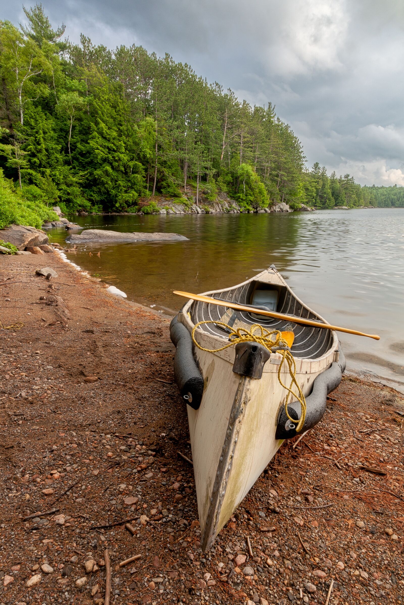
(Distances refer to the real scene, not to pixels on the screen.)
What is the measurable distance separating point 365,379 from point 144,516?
394 cm

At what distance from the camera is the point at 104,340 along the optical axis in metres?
5.00

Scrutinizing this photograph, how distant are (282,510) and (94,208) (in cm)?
3775

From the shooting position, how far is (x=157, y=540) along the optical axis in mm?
1968

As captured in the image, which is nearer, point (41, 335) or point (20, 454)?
point (20, 454)

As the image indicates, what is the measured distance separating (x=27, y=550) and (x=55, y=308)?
461cm

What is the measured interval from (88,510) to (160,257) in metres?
11.9

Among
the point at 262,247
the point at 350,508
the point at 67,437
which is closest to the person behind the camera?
the point at 350,508

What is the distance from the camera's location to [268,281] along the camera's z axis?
6.41 m

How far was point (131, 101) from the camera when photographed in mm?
41312

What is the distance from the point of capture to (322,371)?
3.27 m

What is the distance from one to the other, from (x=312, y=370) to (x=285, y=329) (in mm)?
1833

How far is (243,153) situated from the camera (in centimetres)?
5431

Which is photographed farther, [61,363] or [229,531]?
[61,363]

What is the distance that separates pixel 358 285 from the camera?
9727 mm

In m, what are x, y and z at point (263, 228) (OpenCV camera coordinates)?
(5.88, -7.08, 27.81)

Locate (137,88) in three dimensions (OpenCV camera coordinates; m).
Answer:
(-8.96, -29.95, 40.75)

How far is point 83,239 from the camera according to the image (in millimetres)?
16875

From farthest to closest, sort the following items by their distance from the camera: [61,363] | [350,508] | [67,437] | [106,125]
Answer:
[106,125] > [61,363] > [67,437] > [350,508]

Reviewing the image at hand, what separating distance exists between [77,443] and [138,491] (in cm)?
81

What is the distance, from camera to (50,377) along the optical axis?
368cm

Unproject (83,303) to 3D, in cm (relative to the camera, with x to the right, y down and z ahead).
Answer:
(-271, 3, 671)

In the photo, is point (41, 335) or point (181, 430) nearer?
point (181, 430)
